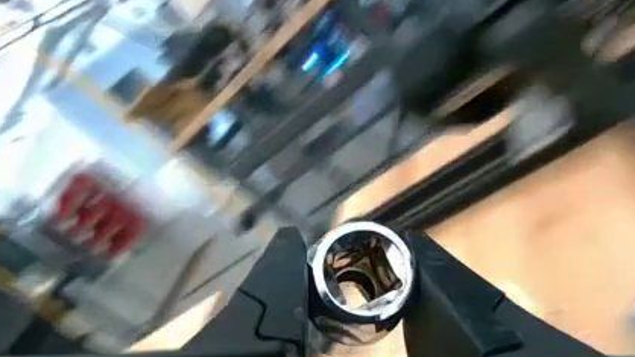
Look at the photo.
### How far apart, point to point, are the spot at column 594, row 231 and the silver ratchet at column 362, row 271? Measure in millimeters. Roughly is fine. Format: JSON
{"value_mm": 348}

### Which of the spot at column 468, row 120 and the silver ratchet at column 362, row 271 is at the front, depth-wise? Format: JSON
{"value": "silver ratchet at column 362, row 271"}

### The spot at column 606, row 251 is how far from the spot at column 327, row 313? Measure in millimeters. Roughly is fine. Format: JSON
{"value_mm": 357}

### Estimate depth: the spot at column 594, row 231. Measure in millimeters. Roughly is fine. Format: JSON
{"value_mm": 374}

